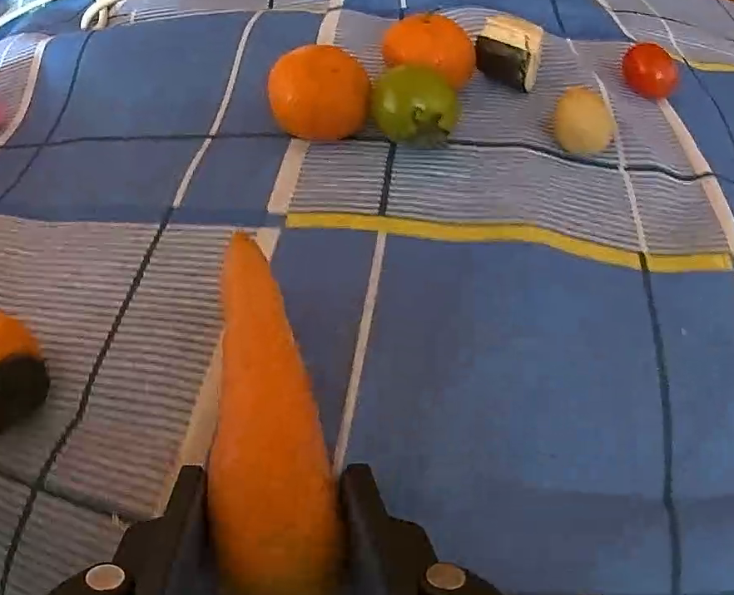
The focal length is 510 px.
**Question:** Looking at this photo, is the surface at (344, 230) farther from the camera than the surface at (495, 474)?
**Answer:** Yep.

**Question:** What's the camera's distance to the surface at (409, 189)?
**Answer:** 177 mm.

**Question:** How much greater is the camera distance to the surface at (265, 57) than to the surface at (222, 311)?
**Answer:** 72 mm.

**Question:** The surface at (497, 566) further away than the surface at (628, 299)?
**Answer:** Nope.

